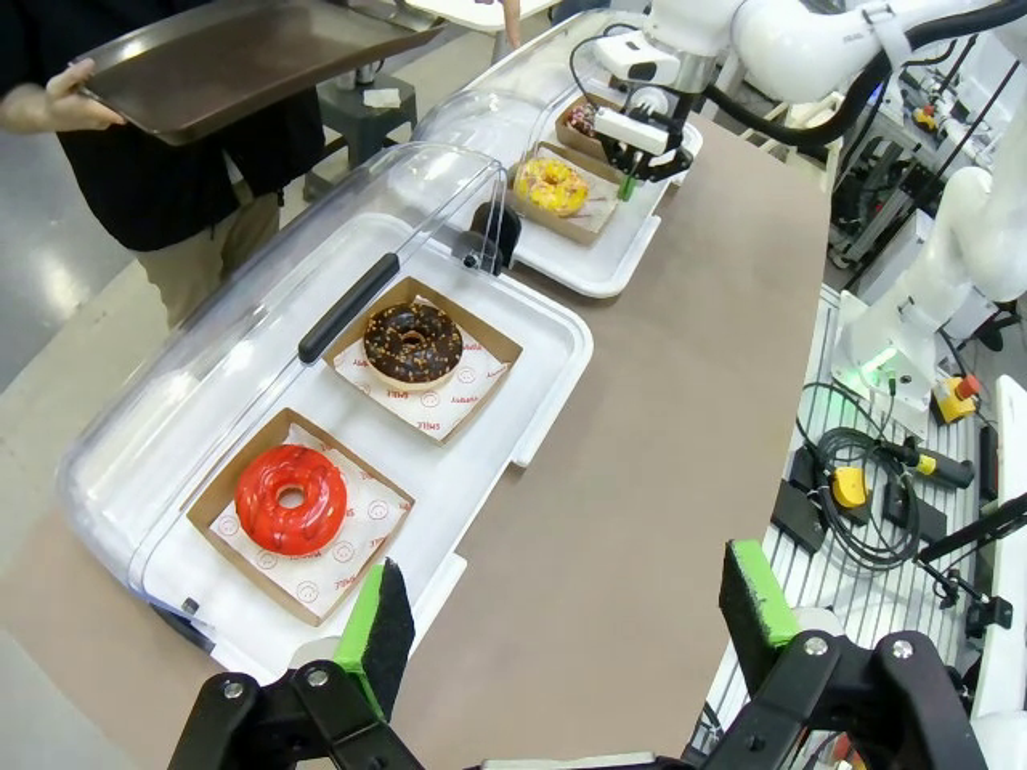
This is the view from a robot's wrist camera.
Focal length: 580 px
> If this image were a map with north pointing up, which of the chocolate donut @ <411, 340> or the red-glazed donut @ <283, 530> would lie further north?
the chocolate donut
> Which of the chocolate donut @ <411, 340> or the red-glazed donut @ <283, 530> survives longer if the picture is cropped downward from its top?
the red-glazed donut
